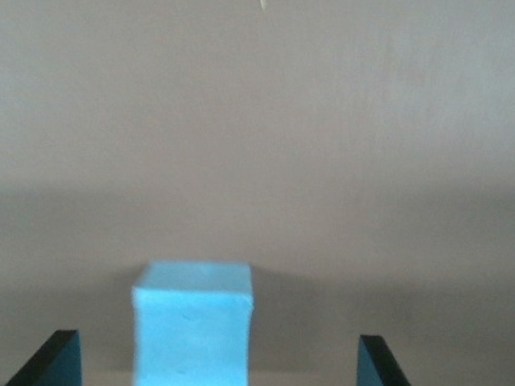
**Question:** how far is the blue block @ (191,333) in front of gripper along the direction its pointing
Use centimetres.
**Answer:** 7.2

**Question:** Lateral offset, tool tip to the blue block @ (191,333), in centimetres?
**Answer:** 1.9 left

